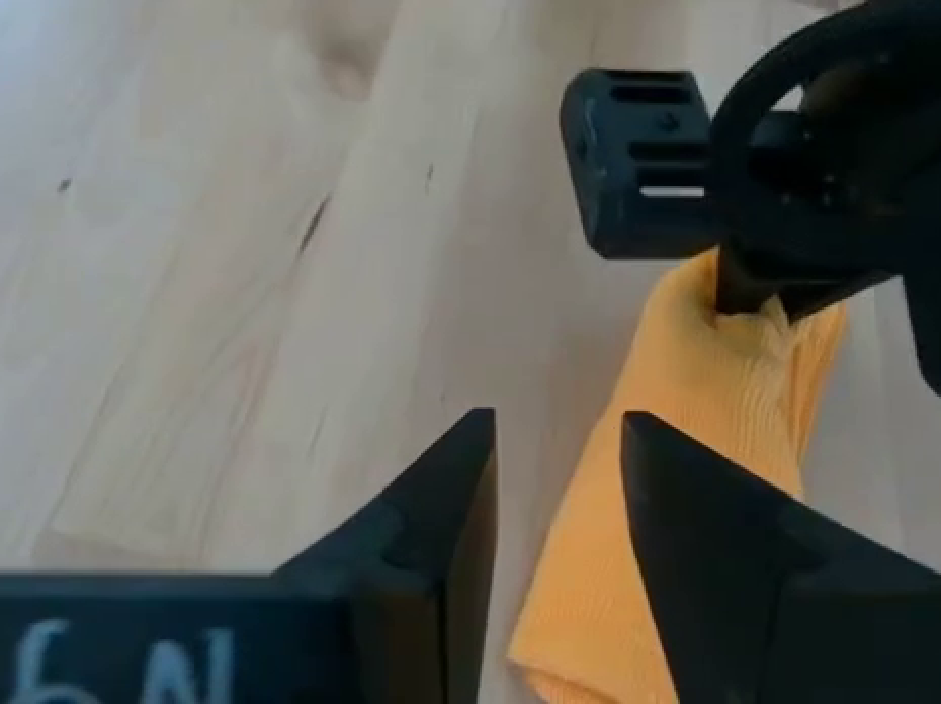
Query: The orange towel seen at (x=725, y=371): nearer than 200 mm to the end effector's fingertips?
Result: yes
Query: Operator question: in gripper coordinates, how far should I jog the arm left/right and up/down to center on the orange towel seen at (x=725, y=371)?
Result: 72 mm right, 33 mm down
